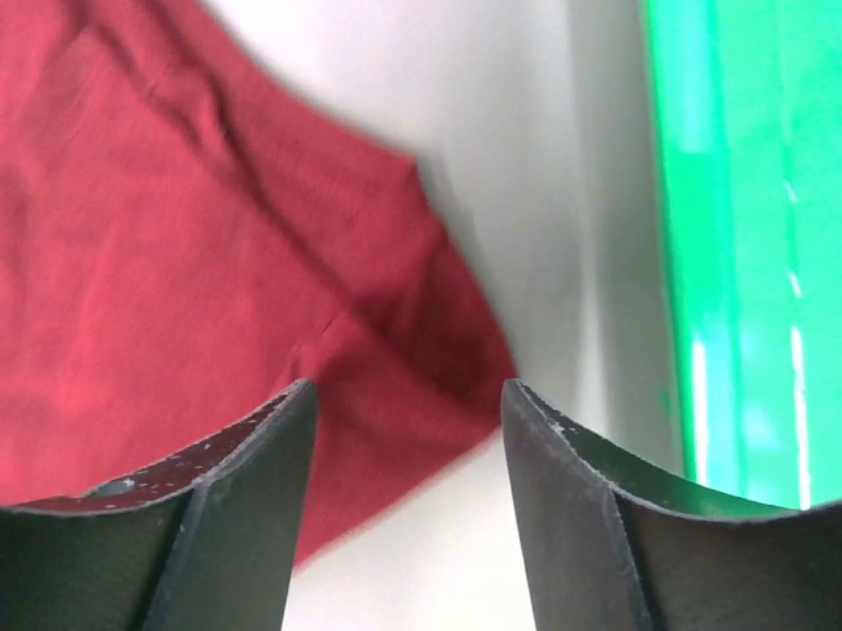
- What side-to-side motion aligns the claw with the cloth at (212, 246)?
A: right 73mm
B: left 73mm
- B: left 73mm
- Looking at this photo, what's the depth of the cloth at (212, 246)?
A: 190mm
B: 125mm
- A: 190mm
